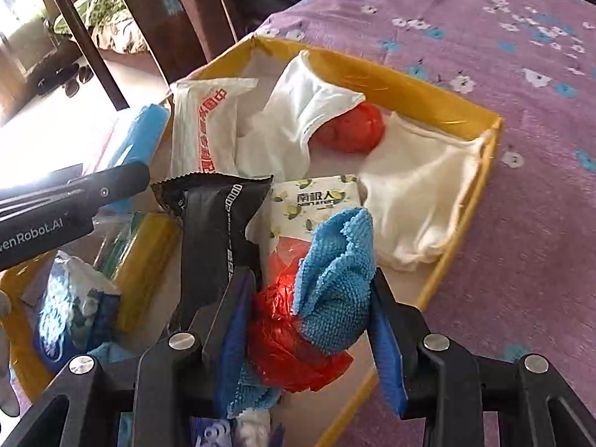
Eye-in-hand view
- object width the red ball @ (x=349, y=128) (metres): 0.032
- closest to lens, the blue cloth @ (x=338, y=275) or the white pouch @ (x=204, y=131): blue cloth
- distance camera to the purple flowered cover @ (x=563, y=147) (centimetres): 22.4
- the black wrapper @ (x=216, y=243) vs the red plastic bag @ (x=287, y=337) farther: black wrapper
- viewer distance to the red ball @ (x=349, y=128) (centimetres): 22.6
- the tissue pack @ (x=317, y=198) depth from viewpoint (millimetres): 197
